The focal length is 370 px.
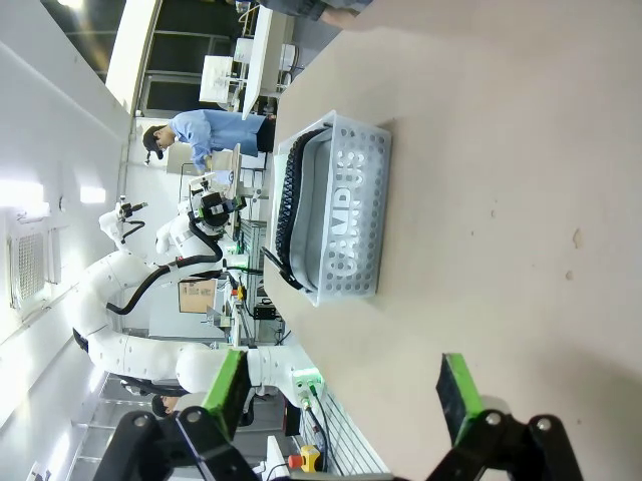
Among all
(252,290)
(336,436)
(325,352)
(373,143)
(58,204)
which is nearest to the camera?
(373,143)

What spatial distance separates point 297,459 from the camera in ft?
2.909

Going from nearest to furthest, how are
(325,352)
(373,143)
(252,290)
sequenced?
(373,143)
(325,352)
(252,290)

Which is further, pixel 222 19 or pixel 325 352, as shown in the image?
pixel 222 19

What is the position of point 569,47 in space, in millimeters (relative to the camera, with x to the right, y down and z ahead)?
(158, -127, 161)

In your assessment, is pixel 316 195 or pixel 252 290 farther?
pixel 252 290

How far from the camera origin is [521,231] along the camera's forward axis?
22.5 centimetres

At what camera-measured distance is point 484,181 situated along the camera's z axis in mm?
263

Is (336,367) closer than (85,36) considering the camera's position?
Yes

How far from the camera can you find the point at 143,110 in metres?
4.218

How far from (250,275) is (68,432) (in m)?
2.928

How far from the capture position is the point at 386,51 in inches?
16.93

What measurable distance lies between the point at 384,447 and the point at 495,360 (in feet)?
0.794

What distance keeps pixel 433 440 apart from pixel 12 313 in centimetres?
315.2

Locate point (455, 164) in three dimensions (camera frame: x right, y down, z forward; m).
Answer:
(0.124, -0.077, 0.300)

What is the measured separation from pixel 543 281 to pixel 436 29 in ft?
0.882

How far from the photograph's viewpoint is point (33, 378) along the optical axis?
2.367 m

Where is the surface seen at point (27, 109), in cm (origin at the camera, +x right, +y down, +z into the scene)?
(-239.2, -118.5, 219.3)

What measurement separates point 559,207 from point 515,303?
7.6 cm

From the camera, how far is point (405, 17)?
37.0 cm

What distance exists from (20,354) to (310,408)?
9.034ft

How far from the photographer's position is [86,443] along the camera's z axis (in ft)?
10.413

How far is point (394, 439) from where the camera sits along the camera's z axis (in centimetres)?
40.2
